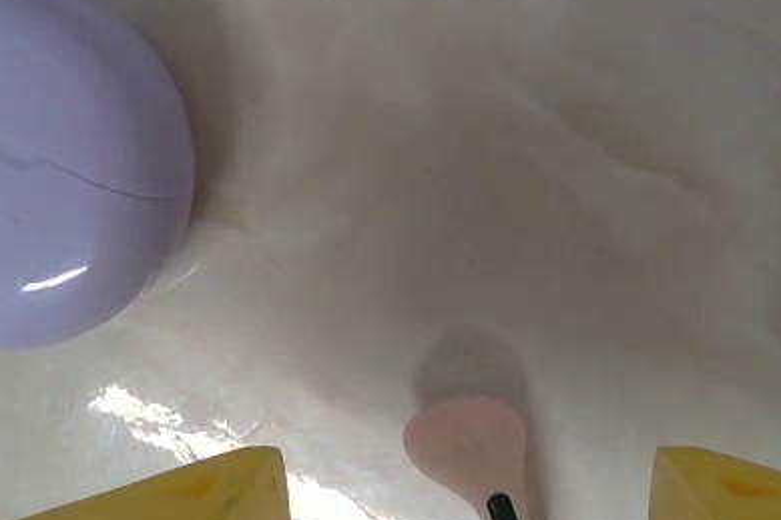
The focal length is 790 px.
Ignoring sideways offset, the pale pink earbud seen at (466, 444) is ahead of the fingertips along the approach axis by 1.2 centimetres.
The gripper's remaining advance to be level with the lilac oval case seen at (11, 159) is 1.9 centimetres.
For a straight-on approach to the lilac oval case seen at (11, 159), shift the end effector 5.6 centimetres left and 3.4 centimetres up.
